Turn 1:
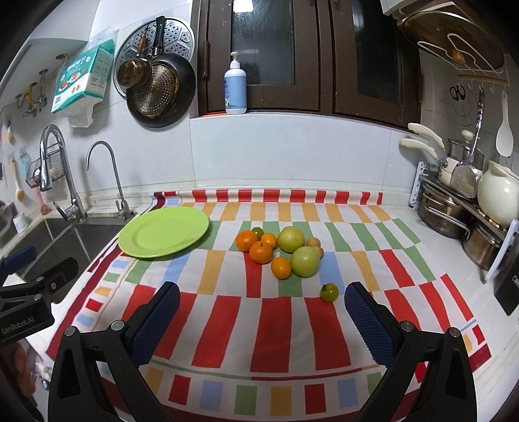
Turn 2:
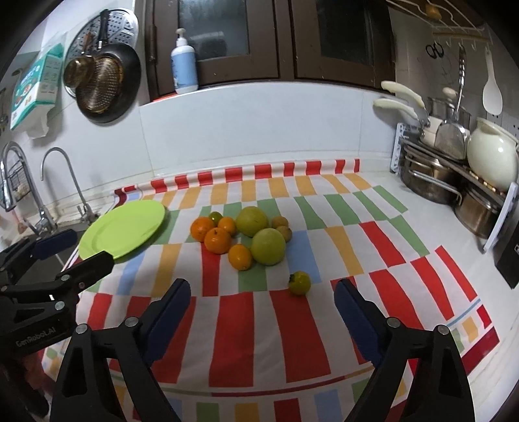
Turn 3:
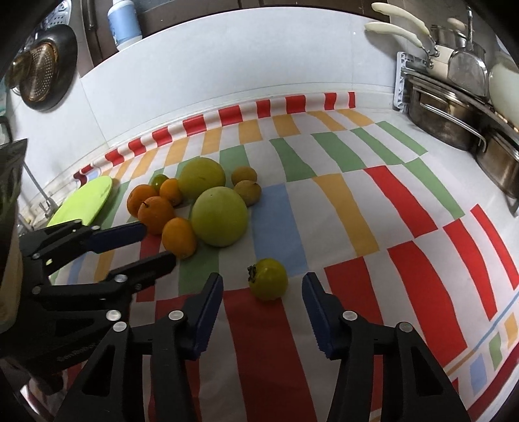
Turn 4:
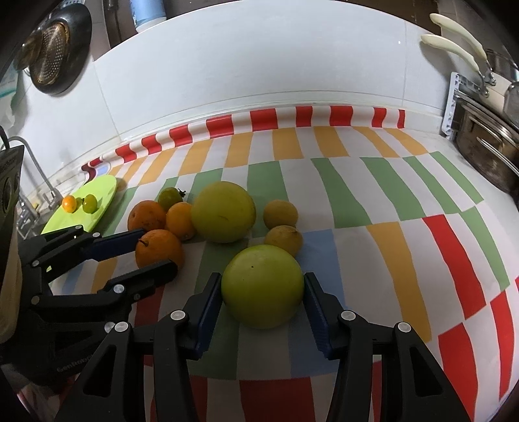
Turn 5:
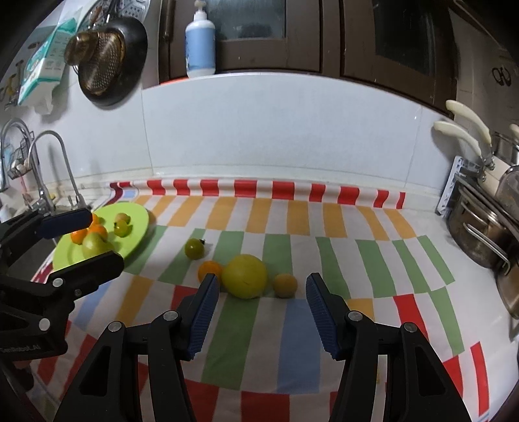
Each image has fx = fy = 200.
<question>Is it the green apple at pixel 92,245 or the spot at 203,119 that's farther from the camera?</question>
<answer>That's the spot at 203,119.</answer>
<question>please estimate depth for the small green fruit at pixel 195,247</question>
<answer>Looks like 0.256 m.</answer>
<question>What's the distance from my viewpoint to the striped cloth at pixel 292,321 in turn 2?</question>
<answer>0.202 m from the camera.</answer>
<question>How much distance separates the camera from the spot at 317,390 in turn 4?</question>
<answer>I'd say 0.083 m.</answer>
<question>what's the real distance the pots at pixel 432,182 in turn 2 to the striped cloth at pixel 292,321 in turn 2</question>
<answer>~0.451 m</answer>
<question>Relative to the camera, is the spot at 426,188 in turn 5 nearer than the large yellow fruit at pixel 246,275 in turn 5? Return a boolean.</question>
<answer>false</answer>
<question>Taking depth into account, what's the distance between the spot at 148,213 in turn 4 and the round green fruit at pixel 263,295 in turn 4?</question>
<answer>Roughly 0.130 m.</answer>
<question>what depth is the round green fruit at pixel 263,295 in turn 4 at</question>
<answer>I'd say 0.091 m.</answer>
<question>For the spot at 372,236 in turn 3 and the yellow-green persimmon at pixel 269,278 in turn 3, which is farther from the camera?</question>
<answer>The farther one is the spot at 372,236 in turn 3.</answer>
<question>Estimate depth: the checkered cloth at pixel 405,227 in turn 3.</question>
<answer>I'd estimate 0.155 m.</answer>
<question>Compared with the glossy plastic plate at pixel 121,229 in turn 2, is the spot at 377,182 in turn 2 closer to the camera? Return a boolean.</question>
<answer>false</answer>
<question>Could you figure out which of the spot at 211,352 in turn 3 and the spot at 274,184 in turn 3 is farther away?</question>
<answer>The spot at 274,184 in turn 3, by depth.</answer>
